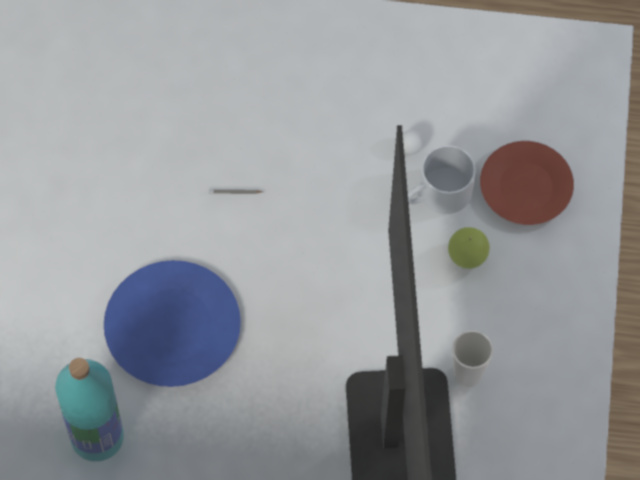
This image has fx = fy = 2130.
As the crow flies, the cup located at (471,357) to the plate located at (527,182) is 0.35 m.
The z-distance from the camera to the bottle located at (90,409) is 3.27 m.
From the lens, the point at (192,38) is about 3.82 m away.
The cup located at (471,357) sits 3.54 m from the camera.
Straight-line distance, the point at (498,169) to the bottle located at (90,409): 0.88 m.
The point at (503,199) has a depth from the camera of 3.68 m.
